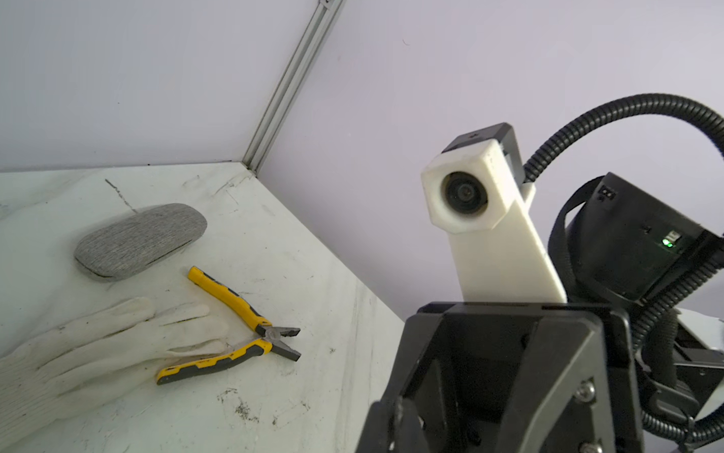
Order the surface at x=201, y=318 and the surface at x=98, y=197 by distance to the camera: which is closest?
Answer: the surface at x=201, y=318
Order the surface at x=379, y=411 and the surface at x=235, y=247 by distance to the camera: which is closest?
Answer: the surface at x=379, y=411
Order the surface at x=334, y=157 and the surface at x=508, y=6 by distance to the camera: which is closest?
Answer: the surface at x=508, y=6
